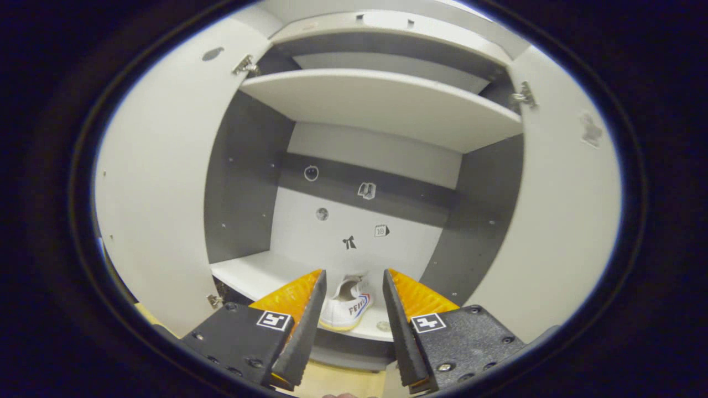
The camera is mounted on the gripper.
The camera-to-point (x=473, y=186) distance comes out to 30 cm.
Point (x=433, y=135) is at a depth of 35 cm.
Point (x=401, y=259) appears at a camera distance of 45 cm.
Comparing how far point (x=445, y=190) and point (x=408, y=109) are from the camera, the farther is point (x=445, y=190).
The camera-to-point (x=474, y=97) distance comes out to 16 cm.
